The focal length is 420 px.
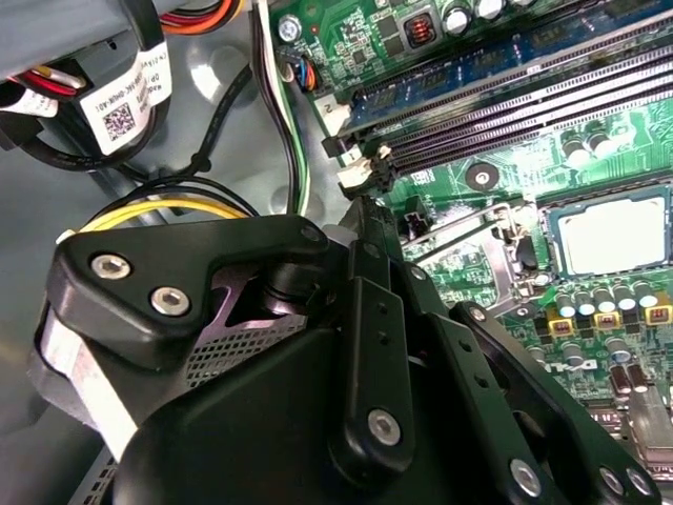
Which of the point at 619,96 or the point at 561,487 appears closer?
the point at 561,487

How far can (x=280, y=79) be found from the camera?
0.143 metres

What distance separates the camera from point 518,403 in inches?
4.04

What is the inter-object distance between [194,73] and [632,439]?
10.51 inches

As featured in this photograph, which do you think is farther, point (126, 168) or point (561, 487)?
point (126, 168)

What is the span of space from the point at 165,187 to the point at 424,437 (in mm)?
102

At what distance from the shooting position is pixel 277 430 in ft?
0.204

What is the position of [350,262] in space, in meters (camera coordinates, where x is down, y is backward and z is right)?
(0.003, -0.114, 0.004)

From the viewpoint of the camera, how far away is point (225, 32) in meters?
0.150

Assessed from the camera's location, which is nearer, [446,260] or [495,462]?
[495,462]

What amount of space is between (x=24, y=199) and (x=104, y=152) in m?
0.117

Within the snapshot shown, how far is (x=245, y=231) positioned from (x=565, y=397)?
0.285 ft

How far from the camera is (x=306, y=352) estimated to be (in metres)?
0.080

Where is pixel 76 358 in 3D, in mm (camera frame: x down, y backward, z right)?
(19, -72, -45)

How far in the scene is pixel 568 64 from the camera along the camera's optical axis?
0.123 meters

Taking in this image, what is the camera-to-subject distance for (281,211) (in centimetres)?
19.7

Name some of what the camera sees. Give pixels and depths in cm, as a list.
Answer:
- cpu (611, 235): 15.0 cm

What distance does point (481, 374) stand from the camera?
8.7 centimetres
